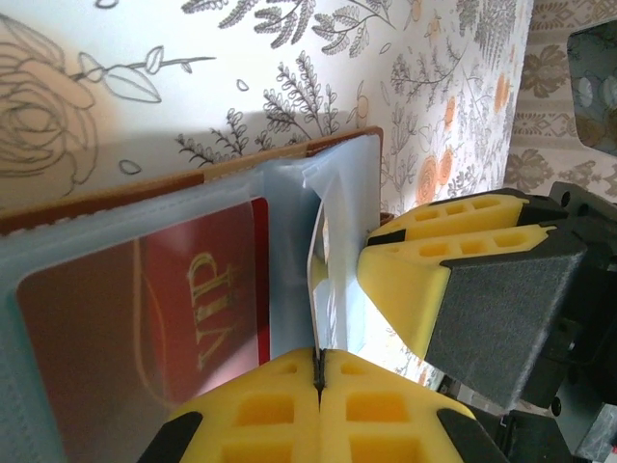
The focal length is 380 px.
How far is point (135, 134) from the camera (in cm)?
7.7
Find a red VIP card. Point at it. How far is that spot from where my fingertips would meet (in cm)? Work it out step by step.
Where the fingertips would meet: pixel (319, 369), depth ~ 9.4 cm
Red VIP card: pixel (184, 290), depth ~ 8.5 cm
Forward = object depth - fingertip depth = 8.5 - 9.4 = -0.9 cm
Right of the fingertips ~ -3.1 cm
Down from the fingertips ~ -2.1 cm
Total distance = sqrt(forward**2 + right**2 + down**2) = sqrt((-0.9)**2 + (-3.1)**2 + (-2.1)**2) = 3.9 cm
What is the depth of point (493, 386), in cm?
12.3
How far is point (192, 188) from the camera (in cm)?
8.7
